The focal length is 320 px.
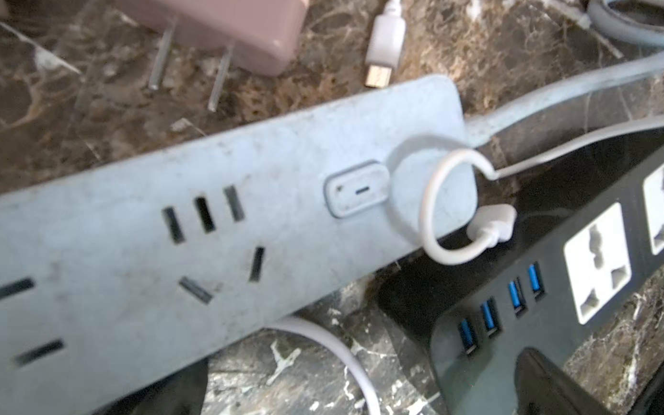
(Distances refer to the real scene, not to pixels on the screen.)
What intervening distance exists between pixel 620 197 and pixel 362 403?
124mm

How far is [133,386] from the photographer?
74 millimetres

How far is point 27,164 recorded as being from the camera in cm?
8.4

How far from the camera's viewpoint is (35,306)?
2.59 inches

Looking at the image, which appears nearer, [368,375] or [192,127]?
[192,127]

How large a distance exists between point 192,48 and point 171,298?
0.205ft

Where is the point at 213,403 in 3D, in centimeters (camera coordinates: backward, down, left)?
(-10.9, 5.7, 3.7)

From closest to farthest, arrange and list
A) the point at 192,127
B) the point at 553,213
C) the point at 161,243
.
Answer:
the point at 161,243 < the point at 192,127 < the point at 553,213

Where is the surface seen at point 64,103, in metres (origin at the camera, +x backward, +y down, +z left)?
(-0.084, -0.025, 0.067)

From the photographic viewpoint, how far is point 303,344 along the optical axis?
0.116 meters

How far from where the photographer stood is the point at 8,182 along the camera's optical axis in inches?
3.30

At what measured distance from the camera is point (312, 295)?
84mm

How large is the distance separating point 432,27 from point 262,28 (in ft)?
0.237

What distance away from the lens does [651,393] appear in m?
0.199

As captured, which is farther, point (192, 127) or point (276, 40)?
point (192, 127)

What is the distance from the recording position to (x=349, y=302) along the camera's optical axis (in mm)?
119

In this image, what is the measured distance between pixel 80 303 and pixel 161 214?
0.021 metres
